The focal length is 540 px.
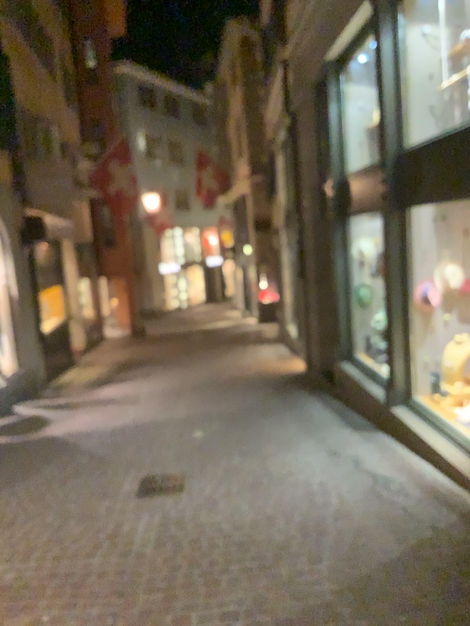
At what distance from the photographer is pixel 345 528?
3.23 m

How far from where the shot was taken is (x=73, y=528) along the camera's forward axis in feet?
11.8

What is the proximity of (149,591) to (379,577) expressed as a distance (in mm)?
1182

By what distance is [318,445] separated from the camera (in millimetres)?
4863

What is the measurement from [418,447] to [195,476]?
1853 millimetres

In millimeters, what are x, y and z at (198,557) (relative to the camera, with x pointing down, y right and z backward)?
(1439, -204, -3070)

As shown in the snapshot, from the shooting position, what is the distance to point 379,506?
11.4 feet

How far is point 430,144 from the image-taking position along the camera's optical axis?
4062 mm

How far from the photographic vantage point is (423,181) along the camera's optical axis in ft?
13.7

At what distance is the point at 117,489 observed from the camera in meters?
4.22

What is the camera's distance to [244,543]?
318cm

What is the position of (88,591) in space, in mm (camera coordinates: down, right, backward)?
(1512, -771, -2840)

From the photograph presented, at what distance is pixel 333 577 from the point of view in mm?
2746

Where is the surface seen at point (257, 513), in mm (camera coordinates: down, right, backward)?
(1373, 153, -3551)
